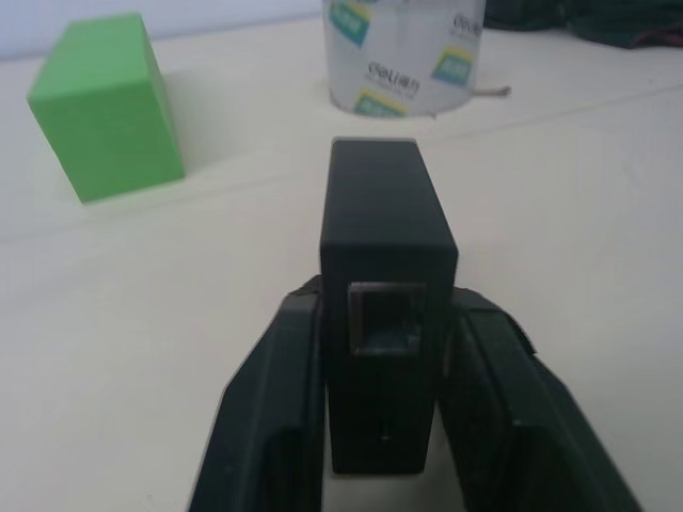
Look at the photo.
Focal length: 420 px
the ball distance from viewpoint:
not visible
Euclidean distance the surface at x=375, y=380 to the surface at x=363, y=314:
1.4 cm
measured depth of the small black box:
7.1 cm
distance between the surface at x=165, y=145 and the surface at x=63, y=127:
4.0 cm
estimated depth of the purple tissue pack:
not found
